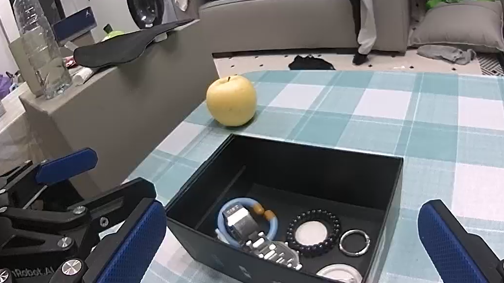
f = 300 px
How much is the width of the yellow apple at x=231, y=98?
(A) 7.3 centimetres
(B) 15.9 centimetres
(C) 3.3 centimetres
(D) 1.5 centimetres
(A) 7.3 centimetres
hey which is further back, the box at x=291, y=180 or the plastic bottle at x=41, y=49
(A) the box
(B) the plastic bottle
(B) the plastic bottle
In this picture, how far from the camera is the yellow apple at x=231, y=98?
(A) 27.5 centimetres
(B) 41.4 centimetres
(B) 41.4 centimetres
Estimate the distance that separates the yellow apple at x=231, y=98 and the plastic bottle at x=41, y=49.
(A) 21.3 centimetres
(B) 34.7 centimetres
(B) 34.7 centimetres
